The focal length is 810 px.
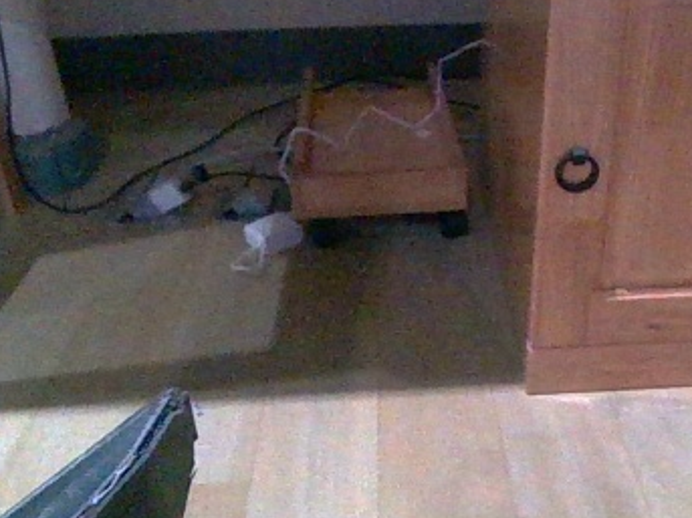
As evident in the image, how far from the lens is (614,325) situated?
829mm

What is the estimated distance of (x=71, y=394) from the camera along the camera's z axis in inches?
38.61

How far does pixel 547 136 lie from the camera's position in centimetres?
74.3

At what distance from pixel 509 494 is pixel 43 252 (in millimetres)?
820

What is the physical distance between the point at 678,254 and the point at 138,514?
78.4cm

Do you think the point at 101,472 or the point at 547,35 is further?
the point at 547,35

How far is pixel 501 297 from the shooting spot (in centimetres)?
106.5

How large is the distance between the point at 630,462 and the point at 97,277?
77.6 centimetres

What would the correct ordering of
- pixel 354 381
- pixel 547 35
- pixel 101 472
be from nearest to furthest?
1. pixel 101 472
2. pixel 547 35
3. pixel 354 381

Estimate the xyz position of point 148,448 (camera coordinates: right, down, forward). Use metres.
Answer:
(-0.021, 0.020, 0.089)

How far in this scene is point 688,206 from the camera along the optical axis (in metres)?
0.76

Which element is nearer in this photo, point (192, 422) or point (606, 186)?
point (192, 422)

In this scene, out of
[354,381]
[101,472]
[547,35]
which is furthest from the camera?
[354,381]

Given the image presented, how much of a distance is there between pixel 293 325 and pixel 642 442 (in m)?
0.46

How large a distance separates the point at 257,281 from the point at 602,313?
0.51 m

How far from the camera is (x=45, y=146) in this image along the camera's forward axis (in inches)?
56.34

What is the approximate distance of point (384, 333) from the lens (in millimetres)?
1023

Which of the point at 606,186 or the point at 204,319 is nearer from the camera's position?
the point at 606,186

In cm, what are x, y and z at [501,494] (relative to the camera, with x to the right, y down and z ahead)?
(15.4, 23.3, 78.4)

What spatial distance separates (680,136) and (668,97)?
0.135 feet

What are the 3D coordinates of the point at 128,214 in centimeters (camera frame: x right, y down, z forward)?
(-34.8, -7.3, 135.2)

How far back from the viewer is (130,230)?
130.5cm

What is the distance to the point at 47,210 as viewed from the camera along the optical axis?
138.7cm
